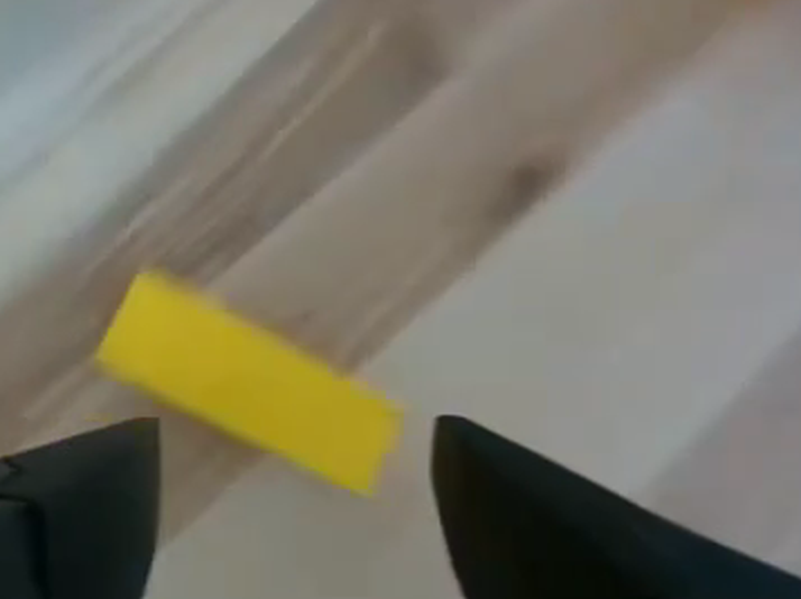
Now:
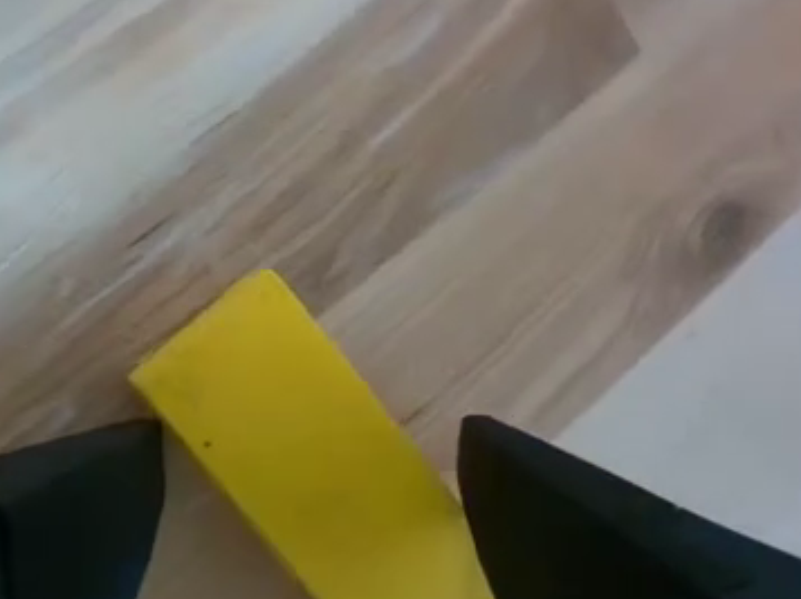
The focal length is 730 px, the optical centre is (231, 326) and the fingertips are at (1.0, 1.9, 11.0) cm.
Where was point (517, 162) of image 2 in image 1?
[365, 155]
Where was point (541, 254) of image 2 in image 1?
[386, 212]
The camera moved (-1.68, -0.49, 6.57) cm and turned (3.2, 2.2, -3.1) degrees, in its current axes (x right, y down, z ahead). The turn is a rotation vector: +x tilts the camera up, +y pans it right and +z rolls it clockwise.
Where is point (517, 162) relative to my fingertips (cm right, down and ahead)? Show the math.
Match in image 1: (365, 155)
Lens distortion: small
Corrected for the turn = (365, 155) rotated by (-3.2, -2.2, 3.1) degrees = (343, 205)
Parallax in x = 343 − 517 = -174 px
Pixels from centre = 343 − 231 = 112 px
Depth = (focal length × move right − pixels from centre × move ahead) / parallax = (730 × (-1.68) − 112 × 6.57) / (-174) = (-1226.4 − 735.84) / (-174) = -1962.24 / (-174) = 11.3 cm
Right of the camera = (x − centre x) × depth / focal length = (517 − 231) × 11.3 / 730 = 4.4 cm
Down from the camera = (y − centre y) × depth / focal length = (162 − 326) × 11.3 / 730 = -2.5 cm
From the fingertips = (right, down, depth) − fingertips = (4.4, -2.5, 11.3) − (1.0, 1.9, 11.0) = (3.4, -4.4, 0.3) cm
Between the fingers? no
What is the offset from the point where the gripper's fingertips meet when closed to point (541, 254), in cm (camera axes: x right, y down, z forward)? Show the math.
Match in image 1: (386, 212)
Lens distortion: small
Corrected for the turn = (386, 212) rotated by (-3.2, -2.2, 3.1) degrees = (361, 262)
Parallax in x = 361 − 541 = -180 px
Pixels from centre = 361 − 231 = 130 px
Depth = (focal length × move right − pixels from centre × move ahead) / parallax = (730 × (-1.68) − 130 × 6.57) / (-180) = (-1226.4 − 854.1) / (-180) = -2080.5 / (-180) = 11.6 cm
Right of the camera = (x − centre x) × depth / focal length = (541 − 231) × 11.6 / 730 = 4.9 cm
Down from the camera = (y − centre y) × depth / focal length = (254 − 326) × 11.6 / 730 = -1.1 cm
From the fingertips = (right, down, depth) − fingertips = (4.9, -1.1, 11.6) − (1.0, 1.9, 11.0) = (3.9, -3.0, 0.6) cm
Between the fingers? no
